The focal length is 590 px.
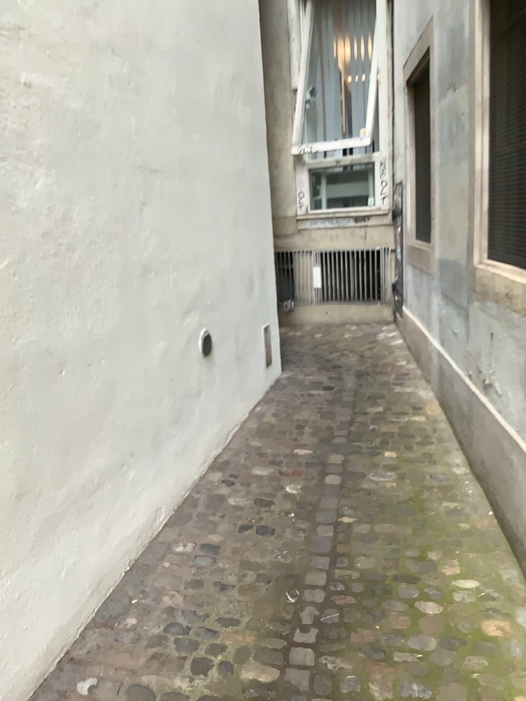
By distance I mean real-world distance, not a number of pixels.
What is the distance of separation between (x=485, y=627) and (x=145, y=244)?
2012mm

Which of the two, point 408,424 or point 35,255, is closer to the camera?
point 35,255

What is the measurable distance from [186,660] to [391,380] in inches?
109

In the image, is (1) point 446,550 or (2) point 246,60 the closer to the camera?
(1) point 446,550

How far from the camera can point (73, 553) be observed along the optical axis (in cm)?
213

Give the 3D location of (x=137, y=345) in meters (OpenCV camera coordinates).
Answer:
(-0.54, 0.01, 2.57)

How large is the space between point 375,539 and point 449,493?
20.5 inches

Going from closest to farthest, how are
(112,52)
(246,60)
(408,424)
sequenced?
1. (112,52)
2. (408,424)
3. (246,60)

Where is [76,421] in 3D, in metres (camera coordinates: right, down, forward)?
(-0.68, 0.29, 2.15)

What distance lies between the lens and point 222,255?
354 centimetres

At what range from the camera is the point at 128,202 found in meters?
2.49

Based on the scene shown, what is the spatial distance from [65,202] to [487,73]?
6.20 ft

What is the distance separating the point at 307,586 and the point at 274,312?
8.74 feet

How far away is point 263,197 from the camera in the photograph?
173 inches

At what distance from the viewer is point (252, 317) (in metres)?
4.11

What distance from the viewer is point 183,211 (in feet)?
9.87

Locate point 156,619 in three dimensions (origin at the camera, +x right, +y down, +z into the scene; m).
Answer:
(-0.39, 1.02, 2.18)

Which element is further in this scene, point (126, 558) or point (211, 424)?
point (211, 424)

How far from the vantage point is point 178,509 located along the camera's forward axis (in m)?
2.88

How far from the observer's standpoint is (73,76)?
2.13 m

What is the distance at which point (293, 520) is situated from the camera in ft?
8.96

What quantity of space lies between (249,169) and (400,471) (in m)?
2.27

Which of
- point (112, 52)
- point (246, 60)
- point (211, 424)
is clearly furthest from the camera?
point (246, 60)
